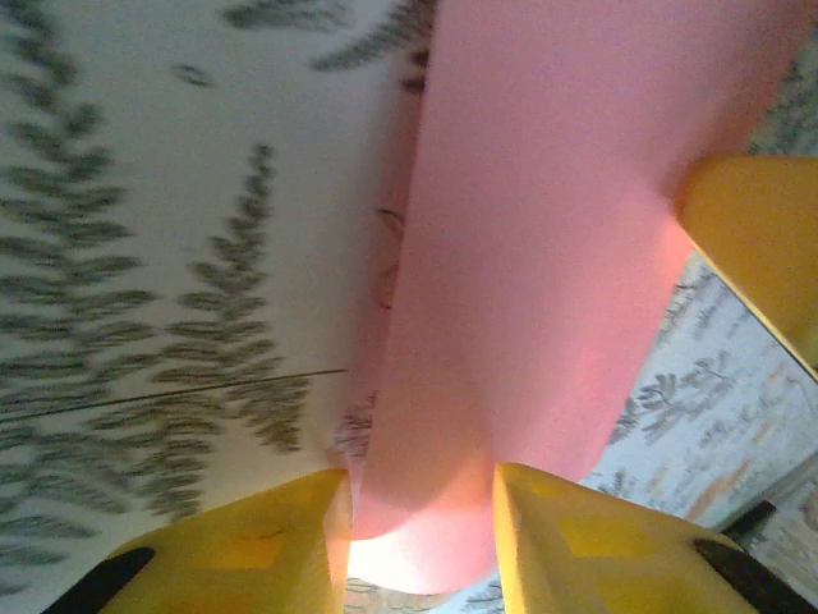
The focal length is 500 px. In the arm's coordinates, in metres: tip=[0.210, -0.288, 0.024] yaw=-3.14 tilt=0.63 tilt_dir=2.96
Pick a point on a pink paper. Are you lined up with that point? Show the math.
Pink paper: pixel (569, 111)
Where the gripper would land if lowered vertically: (398, 462)
Gap right in the image: about 0.035 m
Gap up in the image: about 0.062 m
Image right, in the arm's axes = (cos(yaw), sin(yaw)) = (cos(-3.14), sin(-3.14)) = (-1.000, -0.002)
Image up, in the arm's axes = (-sin(yaw), cos(yaw)) = (0.002, -1.000)
Move = gap right * image right + gap up * image up = 0.035 * (-1.000, -0.002) + 0.062 * (0.002, -1.000) = (-0.035, -0.062) m
New position = tip + move = (0.210, -0.288) + (-0.035, -0.062) = (0.175, -0.350) m
Length of the move = sqrt((-0.035)^2 + (-0.062)^2) = 0.071 m
Lined up (within 0.02 m)? 0.071 >= 0.02, so no
